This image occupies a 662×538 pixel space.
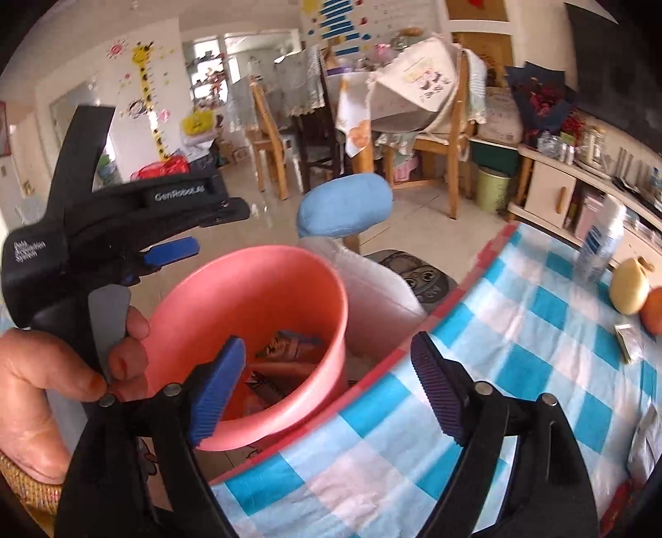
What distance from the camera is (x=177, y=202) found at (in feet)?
0.339

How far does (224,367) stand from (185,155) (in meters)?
3.144

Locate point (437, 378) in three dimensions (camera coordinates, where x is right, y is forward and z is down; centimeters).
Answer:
(4.2, 8.3, 4.1)

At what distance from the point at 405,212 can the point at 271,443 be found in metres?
1.383

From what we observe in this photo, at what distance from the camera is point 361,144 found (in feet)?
3.738

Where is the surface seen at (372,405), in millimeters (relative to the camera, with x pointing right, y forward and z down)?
(36, 182, 110)

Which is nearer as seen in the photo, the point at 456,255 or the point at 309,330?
the point at 309,330

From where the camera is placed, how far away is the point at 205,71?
259.7cm

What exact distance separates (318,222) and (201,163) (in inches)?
104.97

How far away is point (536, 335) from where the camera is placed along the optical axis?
0.199 m

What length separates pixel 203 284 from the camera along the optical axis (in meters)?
0.282

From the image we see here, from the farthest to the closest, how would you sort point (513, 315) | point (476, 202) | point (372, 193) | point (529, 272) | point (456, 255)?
point (476, 202) > point (456, 255) > point (372, 193) > point (529, 272) > point (513, 315)

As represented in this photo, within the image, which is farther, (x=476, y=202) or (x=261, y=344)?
(x=476, y=202)

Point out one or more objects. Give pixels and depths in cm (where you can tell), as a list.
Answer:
- yellowish fruit [629, 289]
- blue-and-white checked cloth [516, 352]: 19.3 cm
- white bottle [599, 244]
- small packet [629, 343]
- silvery packet [645, 443]
- blue cushioned stool [347, 206]: 53.9 cm

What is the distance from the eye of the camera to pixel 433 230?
47.18 inches

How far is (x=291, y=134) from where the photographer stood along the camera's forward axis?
1.472 metres

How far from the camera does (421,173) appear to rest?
1711mm

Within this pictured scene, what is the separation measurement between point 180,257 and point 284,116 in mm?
1562
